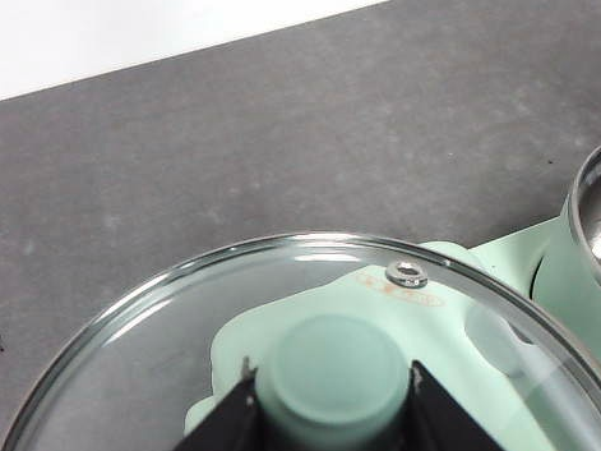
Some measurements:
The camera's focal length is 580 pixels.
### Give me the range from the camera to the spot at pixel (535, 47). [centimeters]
I'd say 60.4 centimeters.

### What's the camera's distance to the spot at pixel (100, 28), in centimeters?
57.2 centimeters.

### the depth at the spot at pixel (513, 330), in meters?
Depth: 0.164 meters.

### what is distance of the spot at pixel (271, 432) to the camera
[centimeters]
About 9.9 centimeters.

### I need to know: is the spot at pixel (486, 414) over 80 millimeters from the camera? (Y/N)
Y.

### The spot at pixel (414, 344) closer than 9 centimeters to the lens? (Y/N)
N.

